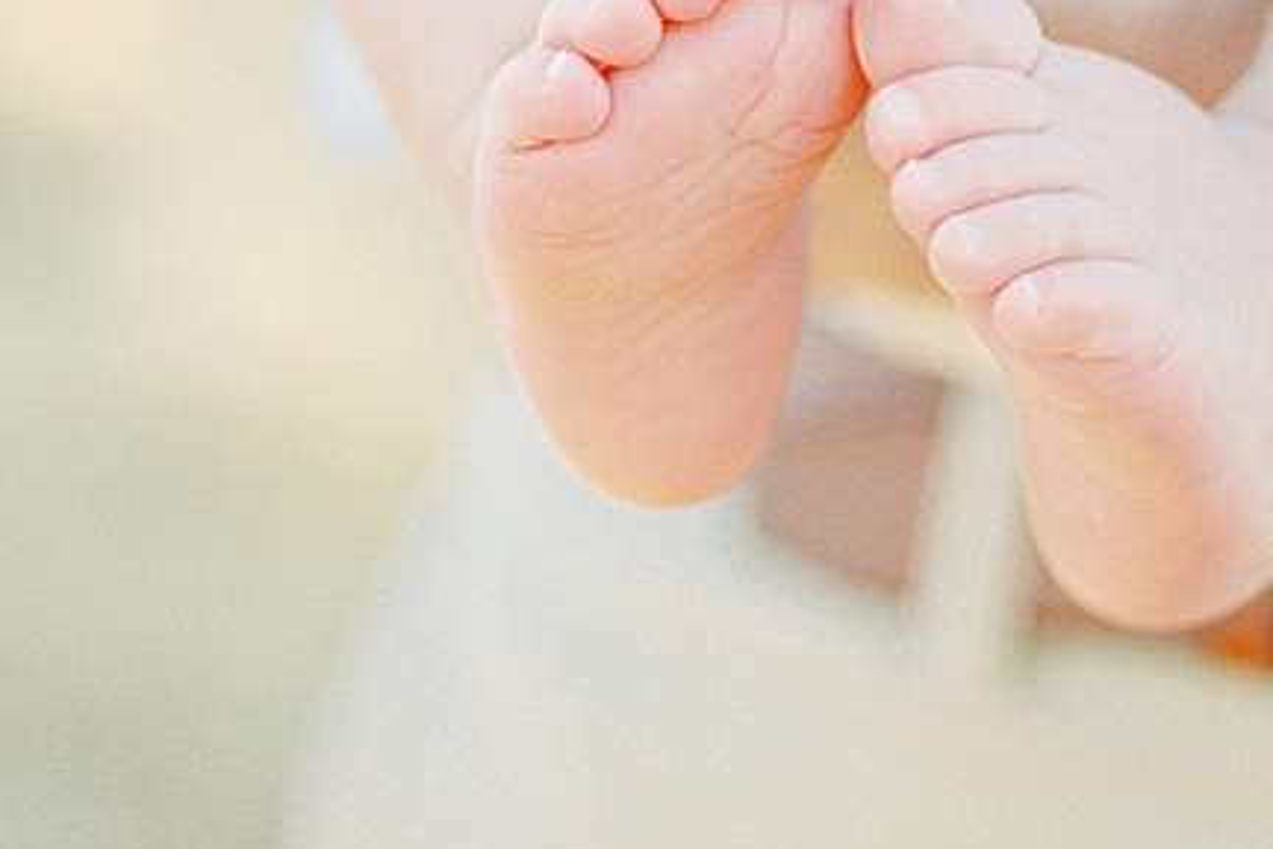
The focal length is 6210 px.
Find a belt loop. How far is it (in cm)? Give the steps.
Location: (973, 540)
Edge pixels: (968, 685), (982, 372)
Span in the image = sqrt((982 - 968)**2 + (685 - 372)**2) = 313 px
True span ~ 5.2 cm
Distance from the camera = focal length * true span / span in the image = 6210 * 5.2 / 313 = 103.2 cm
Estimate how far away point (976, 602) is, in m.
1.039
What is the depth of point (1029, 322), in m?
0.792
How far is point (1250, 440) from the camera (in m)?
0.818
